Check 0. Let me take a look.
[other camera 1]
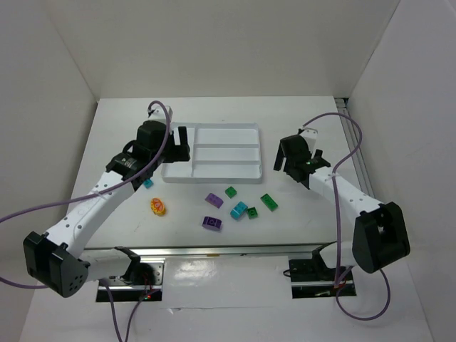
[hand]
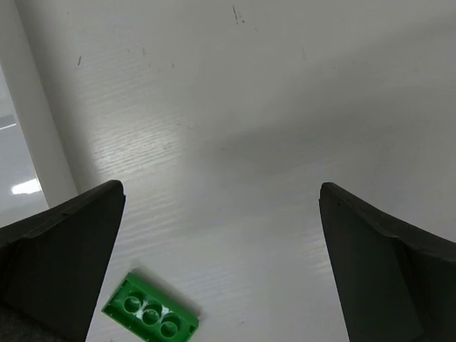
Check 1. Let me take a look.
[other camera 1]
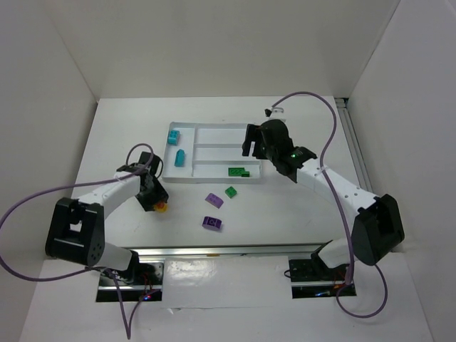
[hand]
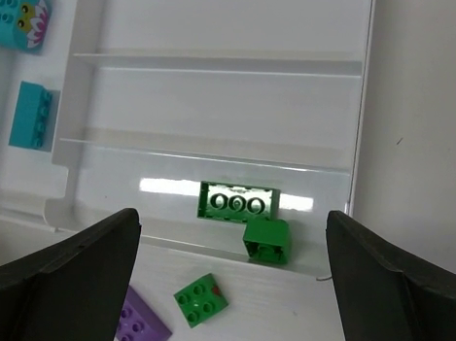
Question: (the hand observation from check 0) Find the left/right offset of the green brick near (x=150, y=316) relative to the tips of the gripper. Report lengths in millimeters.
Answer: 55 mm to the left.

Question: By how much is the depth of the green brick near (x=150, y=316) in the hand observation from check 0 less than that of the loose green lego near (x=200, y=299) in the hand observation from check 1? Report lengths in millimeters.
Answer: 63 mm.

